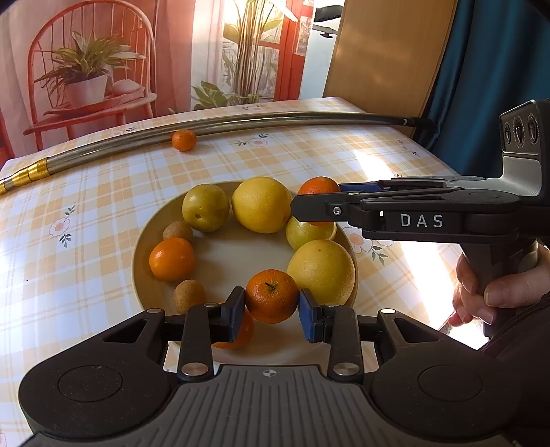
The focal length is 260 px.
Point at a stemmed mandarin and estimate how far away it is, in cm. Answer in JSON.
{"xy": [272, 296], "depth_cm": 13.3}
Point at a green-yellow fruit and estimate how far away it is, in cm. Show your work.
Pixel: (205, 207)
Endpoints: (205, 184), (205, 232)
Size in the image = 232 − 184 = 48 px
True size ≈ 4.5 cm
Distance = focal length × true size / size in the image = 260 × 4.5 / 48 = 24.4 cm
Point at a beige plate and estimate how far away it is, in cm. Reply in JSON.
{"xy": [237, 258], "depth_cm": 23.4}
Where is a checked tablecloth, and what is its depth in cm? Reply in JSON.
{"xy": [86, 206], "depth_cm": 25.8}
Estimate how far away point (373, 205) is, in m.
0.114
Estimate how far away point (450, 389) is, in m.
0.043
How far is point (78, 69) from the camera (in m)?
0.463
